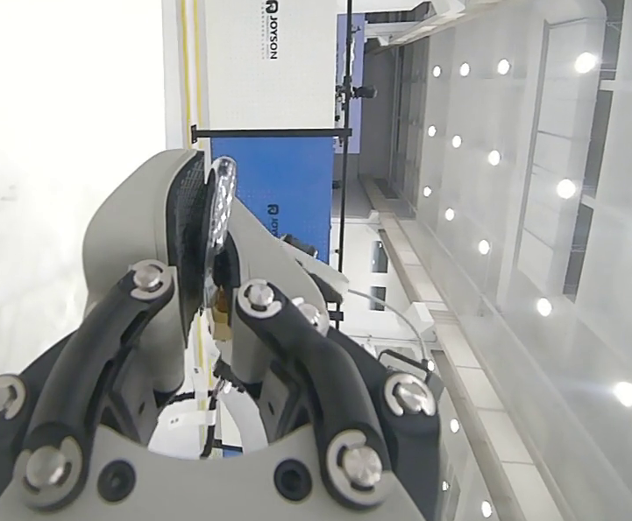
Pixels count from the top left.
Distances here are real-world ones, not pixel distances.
Prompt: I'm wondering how far the point at x=175, y=76 is from the point at x=605, y=446.
Response: ~9.10 metres.

Prompt: i need the depth for the point at x=631, y=372
Response: ~7.86 metres.

Prompt: Depth of the point at x=175, y=76 from the viewer?
Response: ~2.56 metres.

Prompt: Does the point at x=565, y=158 fall at a range of less than 10 metres from the camera?
Response: Yes.

Prompt: What's the camera depth reading for the point at x=556, y=99?
Response: ~8.45 metres.

